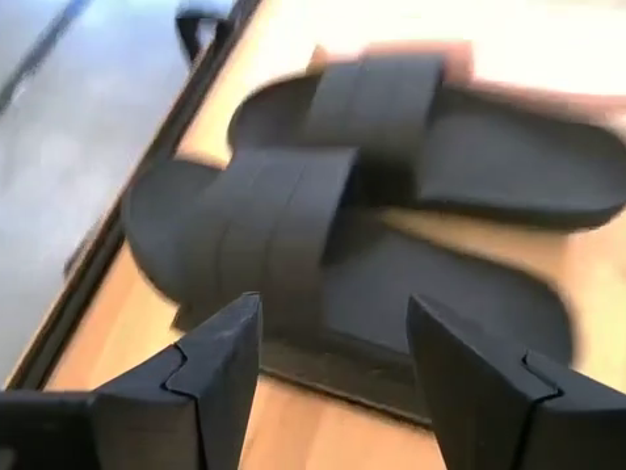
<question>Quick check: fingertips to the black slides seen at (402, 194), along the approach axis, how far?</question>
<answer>0.134 metres.</answer>
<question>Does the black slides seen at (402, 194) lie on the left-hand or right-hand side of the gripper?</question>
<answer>Right.</answer>
